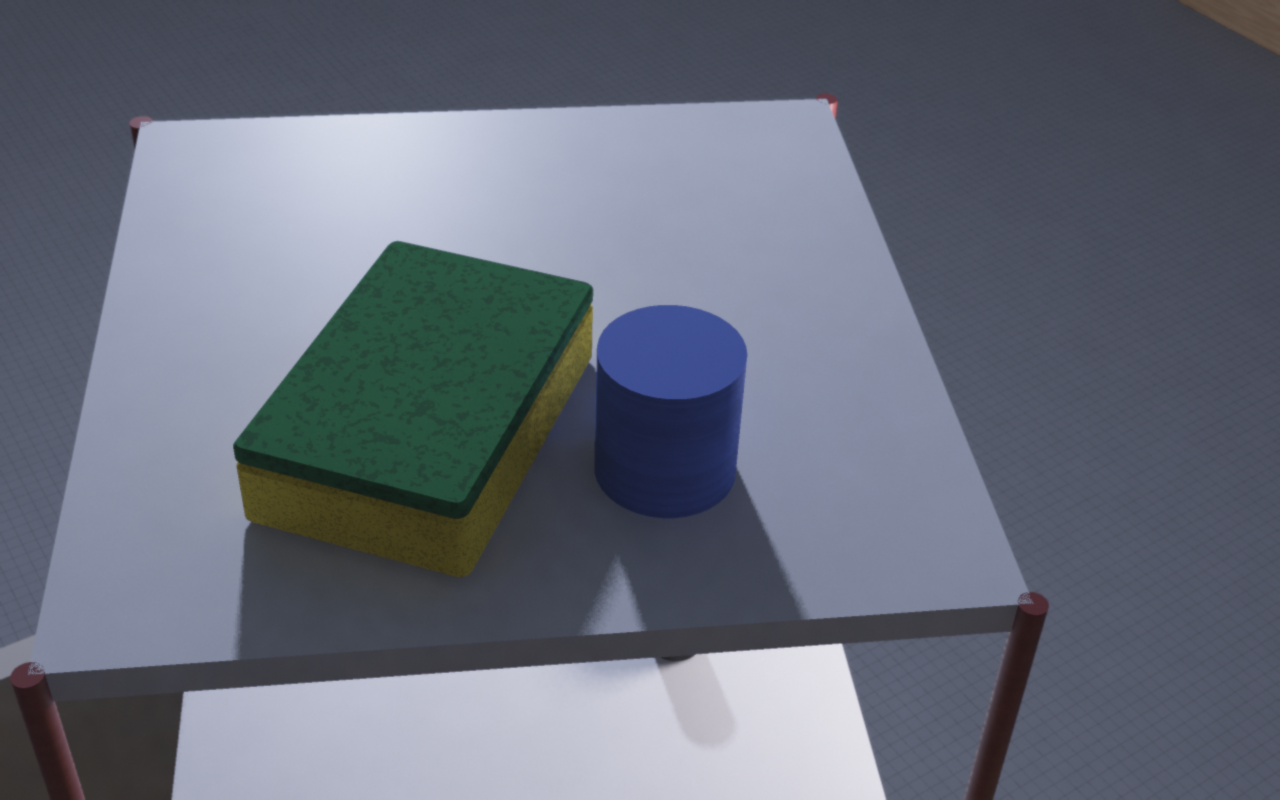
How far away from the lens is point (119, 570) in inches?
17.36

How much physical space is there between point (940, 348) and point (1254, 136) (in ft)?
3.053

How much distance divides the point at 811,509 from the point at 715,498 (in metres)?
0.028

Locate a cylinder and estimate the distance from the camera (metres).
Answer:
(668, 410), 0.437 metres

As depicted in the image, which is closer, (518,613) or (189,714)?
(518,613)

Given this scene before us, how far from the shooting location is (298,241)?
1.836 ft

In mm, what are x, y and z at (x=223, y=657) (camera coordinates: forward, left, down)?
(419, 107, 66)

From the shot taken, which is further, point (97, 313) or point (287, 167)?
point (97, 313)

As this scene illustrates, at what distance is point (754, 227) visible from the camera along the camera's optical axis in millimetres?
575

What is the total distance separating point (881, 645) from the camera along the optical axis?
6.646 feet

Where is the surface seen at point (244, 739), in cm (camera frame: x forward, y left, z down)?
(62.4, 15.1, 13.0)

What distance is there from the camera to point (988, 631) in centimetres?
44.9

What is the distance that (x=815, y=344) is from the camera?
1.726 ft

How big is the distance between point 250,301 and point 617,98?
2.539m

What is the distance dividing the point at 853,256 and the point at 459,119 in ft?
0.541

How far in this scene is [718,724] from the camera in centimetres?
63.7

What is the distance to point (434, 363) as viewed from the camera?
0.467 metres
